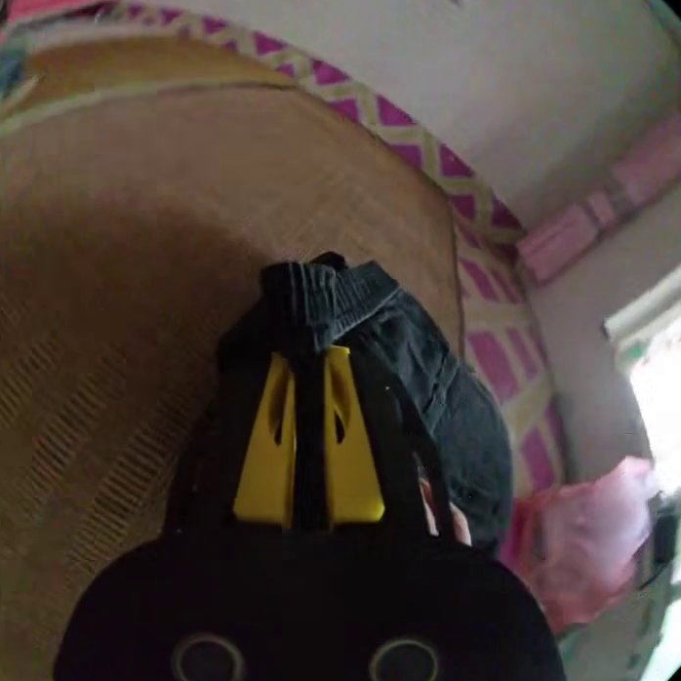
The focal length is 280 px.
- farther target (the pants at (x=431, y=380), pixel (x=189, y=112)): pixel (x=189, y=112)
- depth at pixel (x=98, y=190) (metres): 0.304
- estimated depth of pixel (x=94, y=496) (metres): 0.156
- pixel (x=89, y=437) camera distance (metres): 0.175
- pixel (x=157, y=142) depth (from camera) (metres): 0.428
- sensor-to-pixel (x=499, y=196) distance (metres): 1.469
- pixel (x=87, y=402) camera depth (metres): 0.180
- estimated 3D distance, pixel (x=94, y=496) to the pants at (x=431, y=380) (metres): 0.450
